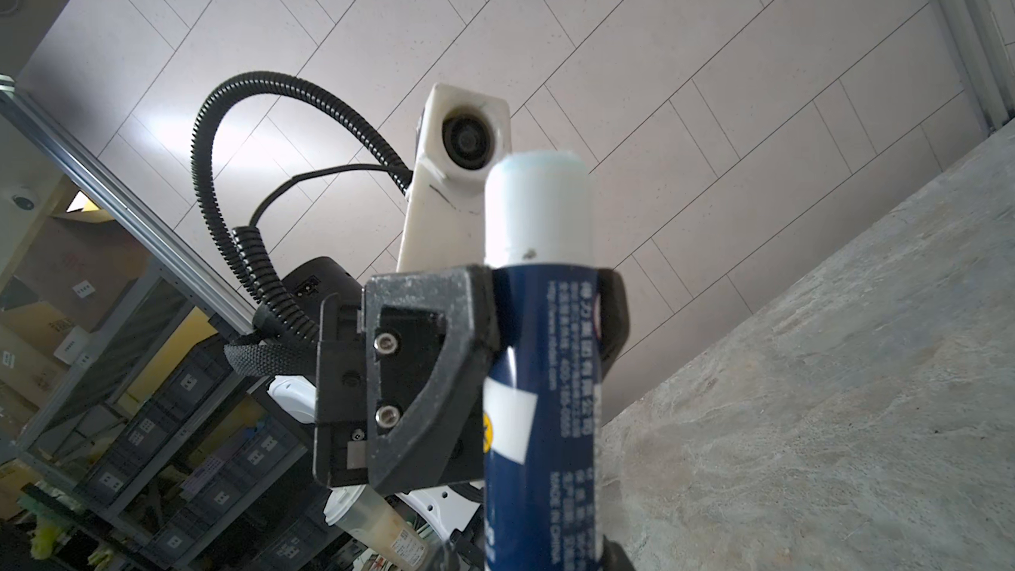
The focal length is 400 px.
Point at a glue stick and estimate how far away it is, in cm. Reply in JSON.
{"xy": [542, 385], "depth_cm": 7.5}
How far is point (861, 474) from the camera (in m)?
0.336
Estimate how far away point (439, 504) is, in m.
0.411
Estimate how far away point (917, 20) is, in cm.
52.7
